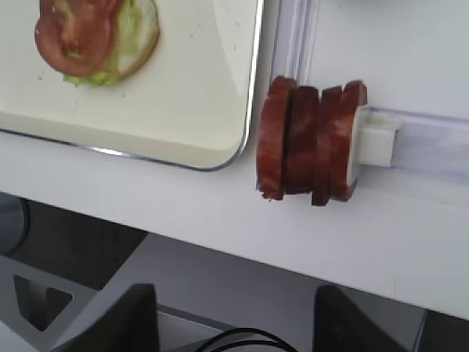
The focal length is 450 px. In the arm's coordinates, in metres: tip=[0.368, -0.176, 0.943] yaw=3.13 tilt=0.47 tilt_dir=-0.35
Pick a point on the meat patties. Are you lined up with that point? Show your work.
Meat patties: pixel (312, 140)
Going straight down, the gripper lands at: (359, 190)
Offset right in the picture ≈ -0.015 m
Offset up in the picture ≈ 0.035 m
Picture right, in the arm's axes = (cos(yaw), sin(yaw)) = (cos(3.13), sin(3.13)) = (-1.000, 0.012)
Picture up, in the arm's axes = (-sin(yaw), cos(yaw)) = (-0.012, -1.000)
Move = offset right × picture right + offset up × picture up = -0.015 × (-1.000, 0.012) + 0.035 × (-0.012, -1.000) = (0.015, -0.035) m
Target = tip + move = (0.368, -0.176) + (0.015, -0.035) = (0.383, -0.211) m
Length of the move = √(0.015² + (-0.035)²) = 0.038 m
Lined up (within 0.02 m)? 0.038 ≥ 0.02, so no
